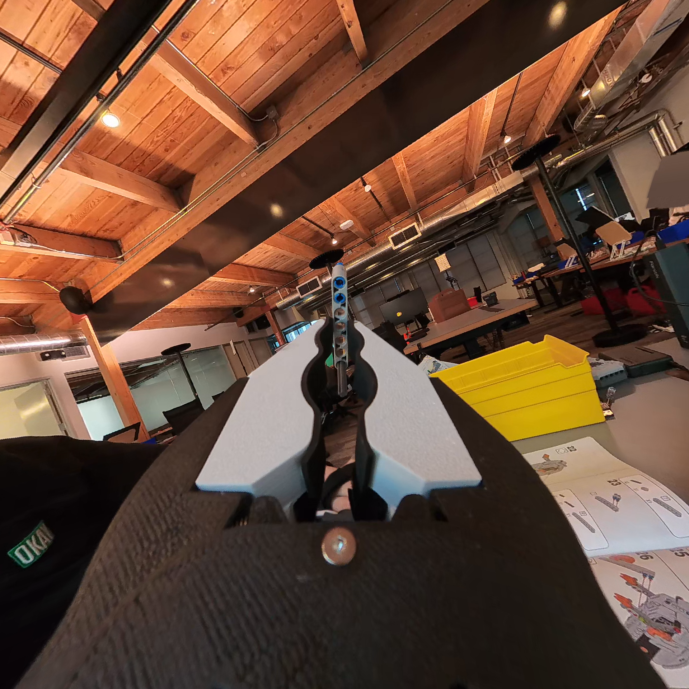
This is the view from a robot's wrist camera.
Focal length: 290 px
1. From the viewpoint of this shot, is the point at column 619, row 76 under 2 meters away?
No.
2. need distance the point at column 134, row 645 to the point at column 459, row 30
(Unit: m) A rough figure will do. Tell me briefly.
Around 3.6 meters.
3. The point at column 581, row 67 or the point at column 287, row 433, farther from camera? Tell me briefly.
The point at column 581, row 67.
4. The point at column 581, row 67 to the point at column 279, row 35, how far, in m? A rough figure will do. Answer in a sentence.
It comes to 4.0 meters.
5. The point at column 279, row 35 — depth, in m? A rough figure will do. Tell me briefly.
Looks like 2.3 meters.
